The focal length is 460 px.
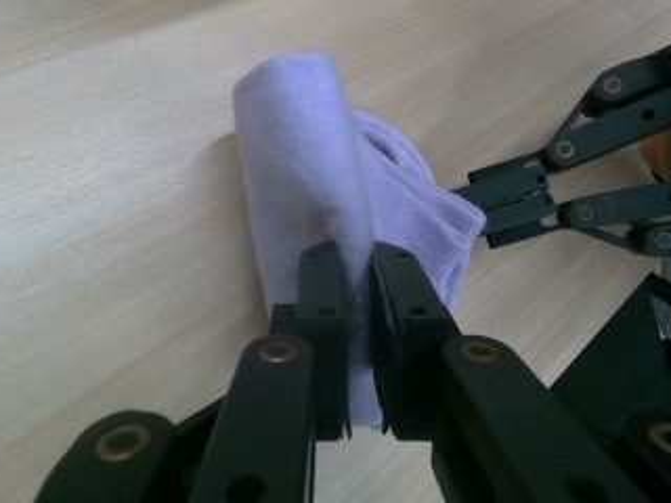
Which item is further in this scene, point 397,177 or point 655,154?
point 655,154

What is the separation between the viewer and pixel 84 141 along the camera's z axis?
123 mm

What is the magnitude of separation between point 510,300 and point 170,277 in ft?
0.456

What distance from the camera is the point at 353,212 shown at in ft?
0.289

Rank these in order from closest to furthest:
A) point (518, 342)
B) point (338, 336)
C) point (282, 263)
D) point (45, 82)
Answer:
point (338, 336), point (282, 263), point (45, 82), point (518, 342)

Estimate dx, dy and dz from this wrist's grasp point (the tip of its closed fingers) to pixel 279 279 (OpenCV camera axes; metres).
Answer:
(-0.016, 0.000, -0.013)

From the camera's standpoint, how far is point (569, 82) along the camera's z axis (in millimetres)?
226

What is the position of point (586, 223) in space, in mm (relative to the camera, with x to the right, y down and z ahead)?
(69, -8, 129)

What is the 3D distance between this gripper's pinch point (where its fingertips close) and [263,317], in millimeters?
44

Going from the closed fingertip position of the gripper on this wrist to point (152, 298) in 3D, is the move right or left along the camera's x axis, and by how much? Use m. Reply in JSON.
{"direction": "left", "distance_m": 0.057}

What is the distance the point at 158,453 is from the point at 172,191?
0.098 meters

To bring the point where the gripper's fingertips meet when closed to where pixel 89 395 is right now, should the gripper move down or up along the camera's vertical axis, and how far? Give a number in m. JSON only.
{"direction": "down", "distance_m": 0.033}

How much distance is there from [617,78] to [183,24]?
0.126 m

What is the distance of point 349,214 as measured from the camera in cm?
8.8

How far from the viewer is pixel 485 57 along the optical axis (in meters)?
0.200

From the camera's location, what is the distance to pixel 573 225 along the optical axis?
5.12 inches

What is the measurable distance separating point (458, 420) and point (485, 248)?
13.9cm

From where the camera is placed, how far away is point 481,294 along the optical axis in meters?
0.188

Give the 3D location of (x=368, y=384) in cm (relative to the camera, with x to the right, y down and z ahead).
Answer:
(0.7, 2.8, 9.6)

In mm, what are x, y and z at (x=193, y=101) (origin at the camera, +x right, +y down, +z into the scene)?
(-44, -47, 138)

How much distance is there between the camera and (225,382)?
0.451 ft

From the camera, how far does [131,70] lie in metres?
0.130

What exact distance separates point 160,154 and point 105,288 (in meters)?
0.042

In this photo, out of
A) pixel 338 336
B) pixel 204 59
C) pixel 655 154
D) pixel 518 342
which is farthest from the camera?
pixel 518 342

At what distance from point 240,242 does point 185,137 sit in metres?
0.036

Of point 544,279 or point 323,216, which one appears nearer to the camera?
point 323,216
